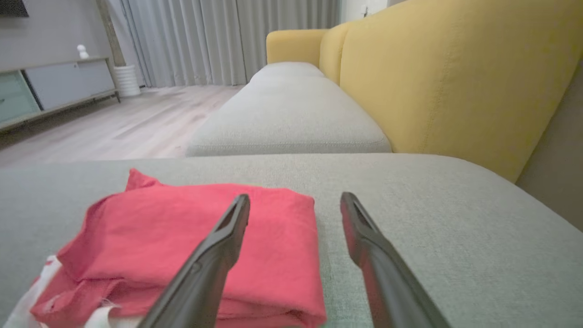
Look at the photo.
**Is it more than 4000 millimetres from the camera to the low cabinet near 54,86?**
no

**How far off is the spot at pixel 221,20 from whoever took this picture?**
2984 millimetres

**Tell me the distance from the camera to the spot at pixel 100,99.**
2648 millimetres

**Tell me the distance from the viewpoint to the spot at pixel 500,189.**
315 millimetres

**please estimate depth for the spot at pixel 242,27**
3040 millimetres

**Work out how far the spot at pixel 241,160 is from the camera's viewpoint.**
385 millimetres

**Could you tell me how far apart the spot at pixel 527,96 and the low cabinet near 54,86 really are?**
2865 millimetres

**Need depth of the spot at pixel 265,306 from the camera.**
149 millimetres

